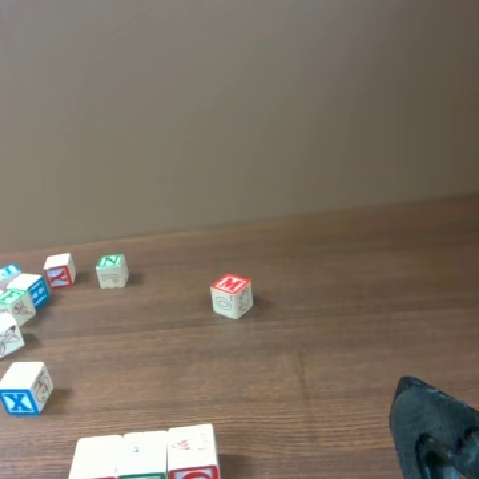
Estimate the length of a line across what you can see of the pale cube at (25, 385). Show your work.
Actual size ≈ 4.1 cm
Endpoints: (25, 362), (25, 414)
Apparent size = 414 - 362 = 52 px
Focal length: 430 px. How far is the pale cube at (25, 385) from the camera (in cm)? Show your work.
Distance = focal length * actual size / apparent size = 430 * 4.1 / 52 = 33.9 cm
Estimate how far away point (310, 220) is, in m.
0.605
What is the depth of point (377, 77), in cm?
54.5
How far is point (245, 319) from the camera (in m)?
0.421
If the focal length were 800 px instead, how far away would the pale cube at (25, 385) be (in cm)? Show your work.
Distance = focal length * actual size / apparent size = 800 * 4.1 / 52 = 63.1 cm
